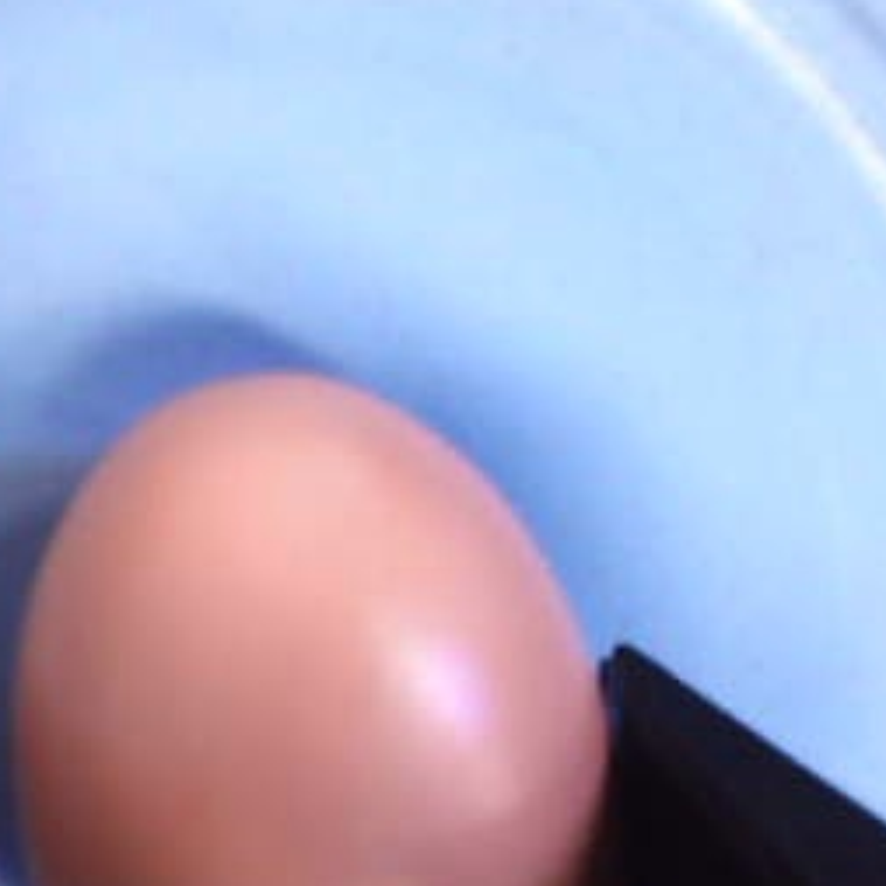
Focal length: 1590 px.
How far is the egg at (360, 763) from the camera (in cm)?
11.1
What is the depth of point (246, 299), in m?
0.142
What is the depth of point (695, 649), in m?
0.151
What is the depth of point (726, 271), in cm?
15.6
